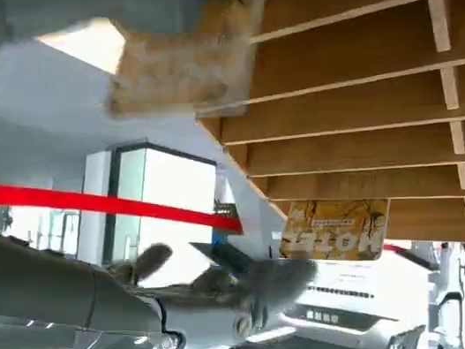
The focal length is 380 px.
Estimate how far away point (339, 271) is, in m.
7.489
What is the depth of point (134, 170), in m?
3.519
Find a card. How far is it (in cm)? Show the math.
Location: (333, 230)
Edge pixels: (285, 230), (386, 230)
Apparent span = 386 - 285 = 101 px
Actual span ≈ 5.2 cm
Distance from the camera = focal length · actual span / apparent span = 380 · 5.2 / 101 = 19.6 cm
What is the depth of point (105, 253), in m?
3.710
